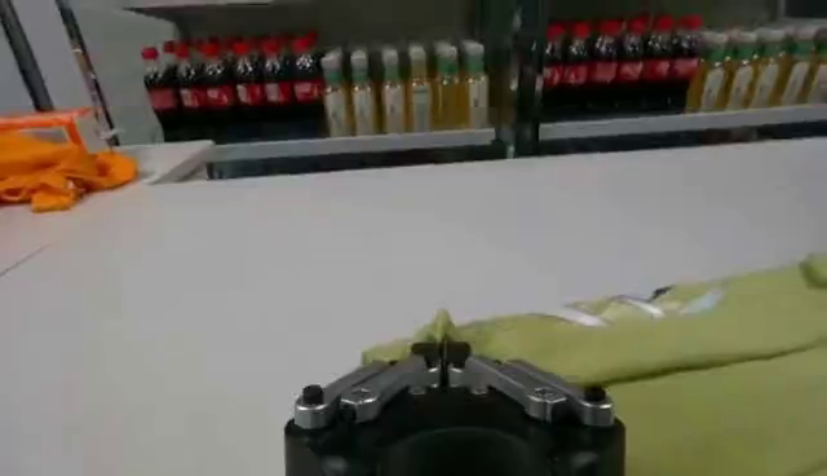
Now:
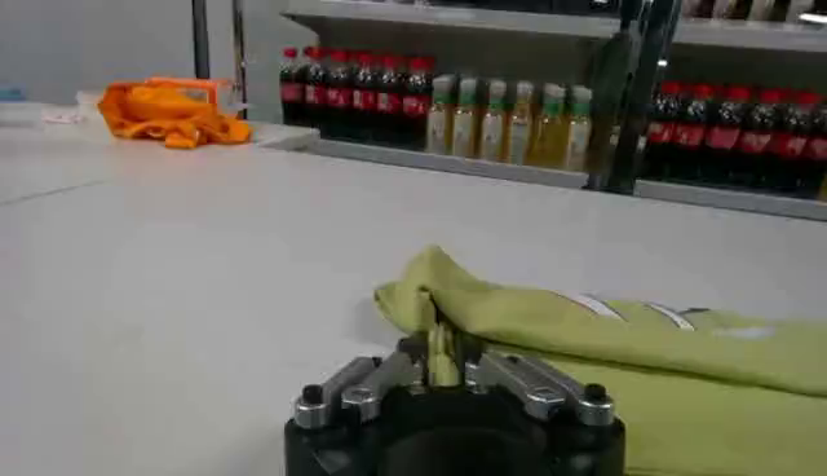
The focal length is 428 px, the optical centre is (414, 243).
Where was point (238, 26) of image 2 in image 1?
[73, 33]
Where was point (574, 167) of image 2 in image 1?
[479, 123]
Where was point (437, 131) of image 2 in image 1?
[337, 113]
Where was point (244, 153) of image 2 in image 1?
[136, 194]
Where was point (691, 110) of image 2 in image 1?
[574, 50]
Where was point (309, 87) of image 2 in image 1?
[183, 90]
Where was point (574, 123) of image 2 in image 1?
[471, 80]
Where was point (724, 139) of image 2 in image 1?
[605, 73]
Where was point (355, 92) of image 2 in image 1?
[239, 87]
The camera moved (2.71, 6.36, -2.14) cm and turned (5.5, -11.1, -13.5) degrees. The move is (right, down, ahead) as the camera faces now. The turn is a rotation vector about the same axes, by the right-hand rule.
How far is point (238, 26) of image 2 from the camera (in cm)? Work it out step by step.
In image 1: (73, 33)
Lens distortion: small
Corrected for the turn = (73, 33) rotated by (-5.5, 11.1, 13.5) degrees = (245, 48)
Disparity in y = 48 - 26 = 22 px
Pixels from centre = 48 - 243 = -195 px
Depth = (focal length × move down - pixels from centre × move ahead) / disparity = (428 × 6.36 - (-195) × (-2.14)) / 22 = (2722.08 - 417.3) / 22 = 2304.78 / 22 = 104.8 cm
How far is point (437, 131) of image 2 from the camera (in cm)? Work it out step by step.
In image 1: (337, 113)
Lens distortion: small
Corrected for the turn = (337, 113) rotated by (-5.5, 11.1, 13.5) degrees = (447, 153)
Disparity in y = 153 - 131 = 22 px
Pixels from centre = 153 - 243 = -90 px
Depth = (focal length × move down - pixels from centre × move ahead) / disparity = (428 × 6.36 - (-90) × (-2.14)) / 22 = (2722.08 - 192.6) / 22 = 2529.48 / 22 = 115.0 cm
